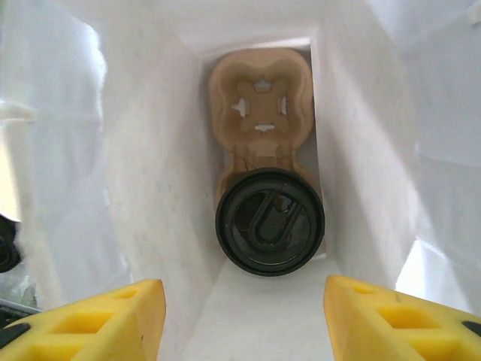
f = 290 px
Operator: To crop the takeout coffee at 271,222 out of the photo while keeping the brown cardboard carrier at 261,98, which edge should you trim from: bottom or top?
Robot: bottom
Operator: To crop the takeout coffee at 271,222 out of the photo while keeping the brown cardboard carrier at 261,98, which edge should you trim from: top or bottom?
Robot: bottom
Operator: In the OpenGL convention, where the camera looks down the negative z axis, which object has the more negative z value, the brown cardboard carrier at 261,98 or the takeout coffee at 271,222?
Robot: the brown cardboard carrier
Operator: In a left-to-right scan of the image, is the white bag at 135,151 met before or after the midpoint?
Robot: before
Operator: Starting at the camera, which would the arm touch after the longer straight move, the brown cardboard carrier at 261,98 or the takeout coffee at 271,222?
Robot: the brown cardboard carrier
